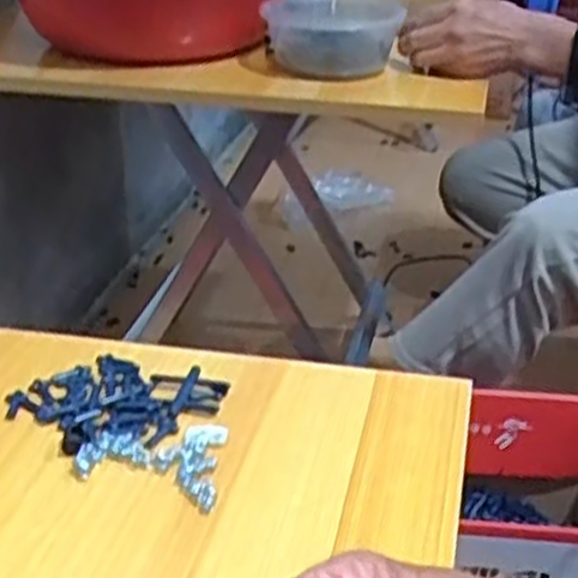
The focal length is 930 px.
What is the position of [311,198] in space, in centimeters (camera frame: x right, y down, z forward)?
(3.2, -13.0, 135.1)

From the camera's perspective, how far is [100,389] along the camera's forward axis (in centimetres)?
44.9

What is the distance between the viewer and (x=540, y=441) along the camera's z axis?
0.970m

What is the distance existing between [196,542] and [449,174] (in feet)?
3.050

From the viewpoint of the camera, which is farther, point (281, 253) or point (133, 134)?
point (281, 253)

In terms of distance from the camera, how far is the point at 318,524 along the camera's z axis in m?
0.373

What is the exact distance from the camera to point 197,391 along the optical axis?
1.462 feet

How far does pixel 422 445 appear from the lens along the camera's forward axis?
415 millimetres

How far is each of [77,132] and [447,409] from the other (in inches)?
39.12

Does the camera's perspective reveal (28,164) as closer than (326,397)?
No

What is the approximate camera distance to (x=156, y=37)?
3.200 feet

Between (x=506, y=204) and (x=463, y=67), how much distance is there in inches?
12.16

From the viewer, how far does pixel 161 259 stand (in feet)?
5.563

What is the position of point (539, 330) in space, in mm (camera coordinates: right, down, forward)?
(244, 40, 895)

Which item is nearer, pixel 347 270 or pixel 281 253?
pixel 347 270

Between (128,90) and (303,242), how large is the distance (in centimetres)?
81.5

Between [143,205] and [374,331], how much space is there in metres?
0.492

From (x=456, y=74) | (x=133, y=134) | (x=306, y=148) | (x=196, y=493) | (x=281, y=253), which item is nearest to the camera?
(x=196, y=493)

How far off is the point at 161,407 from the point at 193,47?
0.635 meters

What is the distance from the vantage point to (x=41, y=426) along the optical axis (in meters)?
0.428

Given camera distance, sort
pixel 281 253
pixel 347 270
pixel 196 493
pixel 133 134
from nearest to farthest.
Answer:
pixel 196 493
pixel 347 270
pixel 133 134
pixel 281 253

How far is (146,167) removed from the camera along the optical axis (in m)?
1.617

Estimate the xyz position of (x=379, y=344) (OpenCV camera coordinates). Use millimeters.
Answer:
(140, 86, 1428)
